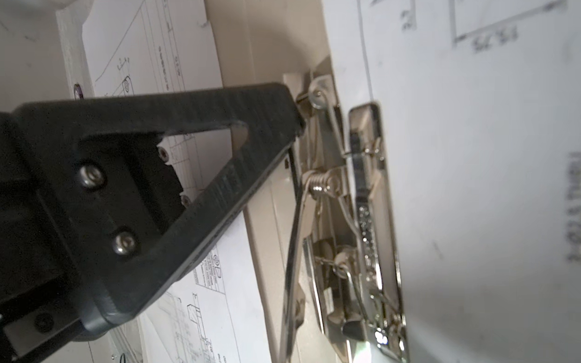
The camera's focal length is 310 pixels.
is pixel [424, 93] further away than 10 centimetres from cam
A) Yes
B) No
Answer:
B
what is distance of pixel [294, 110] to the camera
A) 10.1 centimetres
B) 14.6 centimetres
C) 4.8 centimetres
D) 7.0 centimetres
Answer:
A
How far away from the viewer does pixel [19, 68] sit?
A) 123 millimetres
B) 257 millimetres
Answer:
A
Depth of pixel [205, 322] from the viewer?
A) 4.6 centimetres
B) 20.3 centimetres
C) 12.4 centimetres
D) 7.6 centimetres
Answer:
B
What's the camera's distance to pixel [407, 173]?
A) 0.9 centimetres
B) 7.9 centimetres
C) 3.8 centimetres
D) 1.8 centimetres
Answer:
B
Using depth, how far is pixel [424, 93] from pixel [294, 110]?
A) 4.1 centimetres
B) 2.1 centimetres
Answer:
A
